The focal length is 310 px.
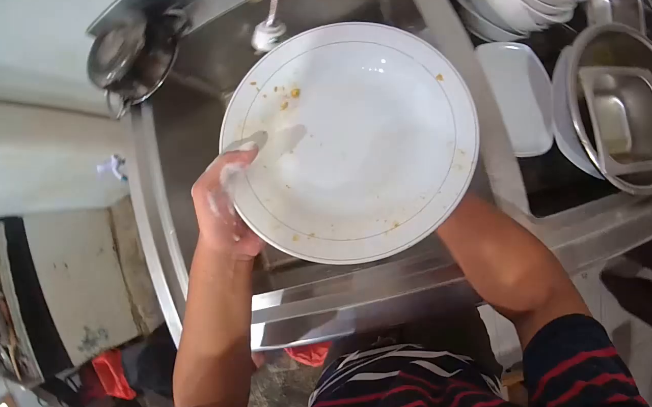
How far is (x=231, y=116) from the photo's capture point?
0.281 meters

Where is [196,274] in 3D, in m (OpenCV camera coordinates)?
(-0.127, 0.067, 0.282)

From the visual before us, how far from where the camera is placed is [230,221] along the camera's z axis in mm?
261

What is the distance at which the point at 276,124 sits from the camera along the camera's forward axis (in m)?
0.295

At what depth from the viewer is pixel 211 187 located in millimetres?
250

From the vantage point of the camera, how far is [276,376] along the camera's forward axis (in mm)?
1476

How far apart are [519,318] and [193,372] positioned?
0.375 meters

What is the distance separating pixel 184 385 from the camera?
286 millimetres

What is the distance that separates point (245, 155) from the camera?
254 mm

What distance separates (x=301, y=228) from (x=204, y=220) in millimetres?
85

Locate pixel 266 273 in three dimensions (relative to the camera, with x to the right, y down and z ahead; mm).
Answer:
(-146, 172, 751)

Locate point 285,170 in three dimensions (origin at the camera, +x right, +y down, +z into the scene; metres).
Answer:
(-0.038, -0.030, 0.287)

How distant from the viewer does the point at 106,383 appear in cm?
136.8

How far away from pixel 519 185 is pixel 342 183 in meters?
0.257

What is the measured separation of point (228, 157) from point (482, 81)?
346 millimetres

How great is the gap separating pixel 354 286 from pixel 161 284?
339 mm

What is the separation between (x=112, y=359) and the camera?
1452 mm
